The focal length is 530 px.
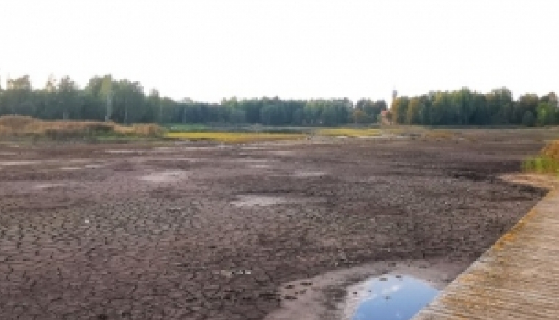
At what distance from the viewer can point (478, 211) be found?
586 inches

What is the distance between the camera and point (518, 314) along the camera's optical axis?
4842 mm

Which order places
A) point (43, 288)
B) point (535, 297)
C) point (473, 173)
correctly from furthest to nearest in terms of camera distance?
point (473, 173) → point (43, 288) → point (535, 297)

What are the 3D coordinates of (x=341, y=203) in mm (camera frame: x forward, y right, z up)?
(16686, 2034, -1400)

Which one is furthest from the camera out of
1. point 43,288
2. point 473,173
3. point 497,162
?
point 497,162

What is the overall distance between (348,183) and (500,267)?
1572 cm

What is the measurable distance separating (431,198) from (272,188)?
20.1 feet

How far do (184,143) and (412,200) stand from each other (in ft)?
129

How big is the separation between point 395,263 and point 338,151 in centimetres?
3570

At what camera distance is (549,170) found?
85.8 feet

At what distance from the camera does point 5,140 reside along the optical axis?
2076 inches

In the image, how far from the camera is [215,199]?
56.9 ft

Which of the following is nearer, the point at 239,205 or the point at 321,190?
the point at 239,205

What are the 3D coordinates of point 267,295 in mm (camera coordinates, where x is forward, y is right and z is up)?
(7978, -164, -2091)

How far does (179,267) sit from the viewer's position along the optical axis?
9431mm

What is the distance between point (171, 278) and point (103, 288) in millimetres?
1046

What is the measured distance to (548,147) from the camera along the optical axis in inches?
1220

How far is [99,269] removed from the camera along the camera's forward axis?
30.7ft

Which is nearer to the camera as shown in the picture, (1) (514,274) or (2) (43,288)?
(1) (514,274)

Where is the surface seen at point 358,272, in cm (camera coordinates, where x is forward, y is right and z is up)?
(917, 143, -202)

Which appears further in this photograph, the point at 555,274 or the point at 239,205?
the point at 239,205

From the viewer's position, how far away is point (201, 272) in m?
9.16

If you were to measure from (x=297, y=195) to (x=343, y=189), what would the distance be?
98.4 inches
